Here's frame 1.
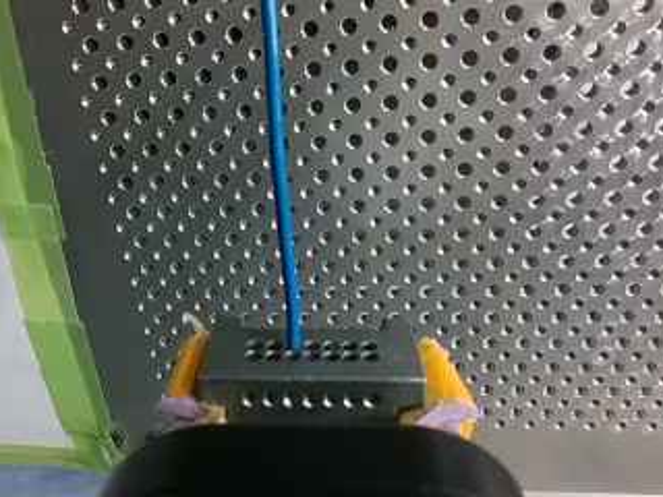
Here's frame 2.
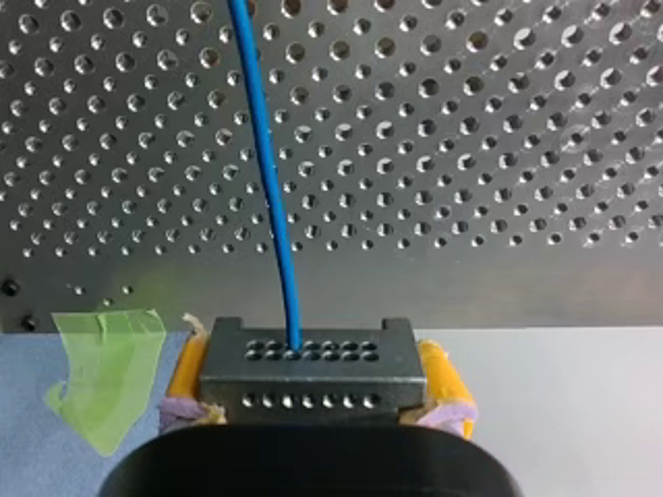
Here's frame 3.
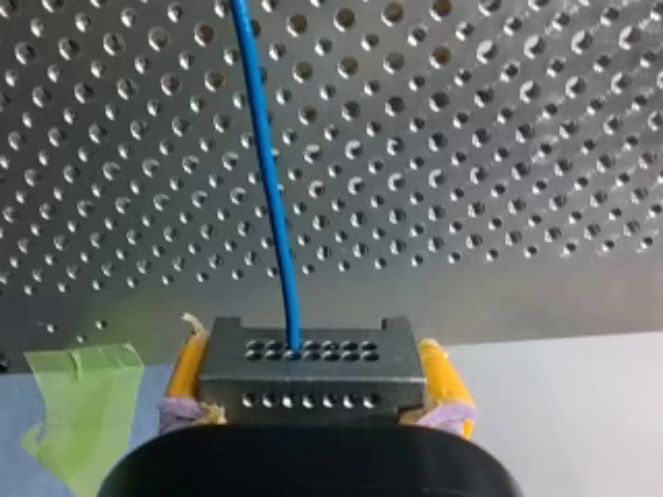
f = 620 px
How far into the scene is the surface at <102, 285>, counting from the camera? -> about 350 millimetres
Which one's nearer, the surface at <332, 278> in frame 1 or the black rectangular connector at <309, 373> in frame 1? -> the black rectangular connector at <309, 373> in frame 1
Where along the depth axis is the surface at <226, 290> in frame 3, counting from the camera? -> about 353 millimetres
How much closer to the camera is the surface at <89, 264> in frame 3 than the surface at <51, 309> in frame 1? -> 86 millimetres
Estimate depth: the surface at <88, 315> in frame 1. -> about 426 millimetres
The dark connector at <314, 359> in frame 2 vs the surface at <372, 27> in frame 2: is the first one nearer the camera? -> yep
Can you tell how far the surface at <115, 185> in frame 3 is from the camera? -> about 311 millimetres
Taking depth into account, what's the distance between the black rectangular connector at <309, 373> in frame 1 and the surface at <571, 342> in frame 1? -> about 331 millimetres
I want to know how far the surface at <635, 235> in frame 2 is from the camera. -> about 343 millimetres
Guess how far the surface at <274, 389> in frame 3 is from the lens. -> about 110 millimetres
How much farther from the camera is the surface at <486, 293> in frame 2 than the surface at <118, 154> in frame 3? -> 69 millimetres
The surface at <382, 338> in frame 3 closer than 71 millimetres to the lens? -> nope
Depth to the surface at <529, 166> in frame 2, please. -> about 317 millimetres
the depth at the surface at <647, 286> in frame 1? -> about 379 millimetres
